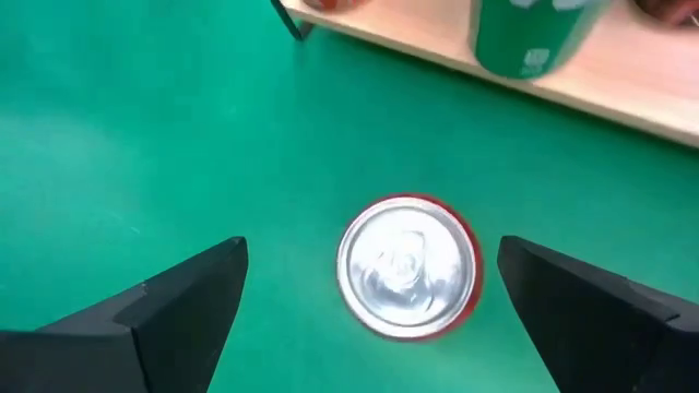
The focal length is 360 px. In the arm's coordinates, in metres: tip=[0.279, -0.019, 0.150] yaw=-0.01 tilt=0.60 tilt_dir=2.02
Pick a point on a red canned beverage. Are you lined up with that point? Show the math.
Red canned beverage: at (409, 266)
Spot straight below the gripper: (398, 256)
Offset right in the picture ≈ 0.004 m
Offset up in the picture ≈ -0.004 m
Picture right, in the arm's axes = (cos(yaw), sin(yaw)) = (cos(-0.01), sin(-0.01)) = (1.000, -0.010)
Picture up, in the arm's axes = (-sin(yaw), cos(yaw)) = (0.010, 1.000)
Move = offset right × picture right + offset up × picture up = 0.004 × (1.000, -0.010) + (-0.004) × (0.010, 1.000) = (0.004, -0.004) m
Goal = tip + move = (0.279, -0.019) + (0.004, -0.004) = (0.283, -0.023) m
Distance to move = √(0.004² + (-0.004)²) = 0.006 m
Lined up (within 0.02 m)? 0.006 < 0.02, so yes
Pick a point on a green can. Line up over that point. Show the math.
Green can: at (534, 38)
Spot straight below the gripper: (398, 256)
Offset right in the picture ≈ 0.065 m
Offset up in the picture ≈ 0.108 m
Picture right, in the arm's axes = (cos(yaw), sin(yaw)) = (cos(-0.01), sin(-0.01)) = (1.000, -0.010)
Picture up, in the arm's axes = (-sin(yaw), cos(yaw)) = (0.010, 1.000)
Move = offset right × picture right + offset up × picture up = 0.065 × (1.000, -0.010) + 0.108 × (0.010, 1.000) = (0.066, 0.107) m
Goal = tip + move = (0.279, -0.019) + (0.066, 0.107) = (0.345, 0.088) m
Distance to move = √(0.066² + 0.107²) = 0.126 m
Lined up already (within 0.02 m)? 0.126 ≥ 0.02, so no
